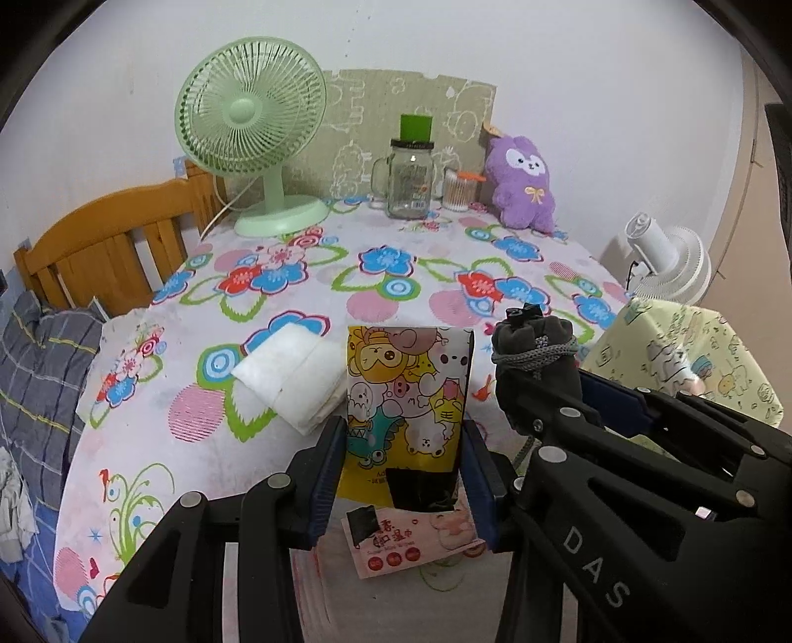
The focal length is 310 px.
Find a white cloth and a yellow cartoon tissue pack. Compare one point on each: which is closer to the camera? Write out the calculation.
White cloth: at (295, 371), depth ≈ 21.3 cm
Yellow cartoon tissue pack: at (408, 378), depth ≈ 11.1 cm
Depths: 11.1 < 21.3
Answer: yellow cartoon tissue pack
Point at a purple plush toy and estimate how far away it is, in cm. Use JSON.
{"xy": [515, 166], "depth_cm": 48.0}
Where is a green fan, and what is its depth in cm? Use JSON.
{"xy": [251, 106], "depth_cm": 25.8}
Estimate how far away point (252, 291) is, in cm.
32.7
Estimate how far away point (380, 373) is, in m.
0.11
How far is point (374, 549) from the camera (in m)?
0.14
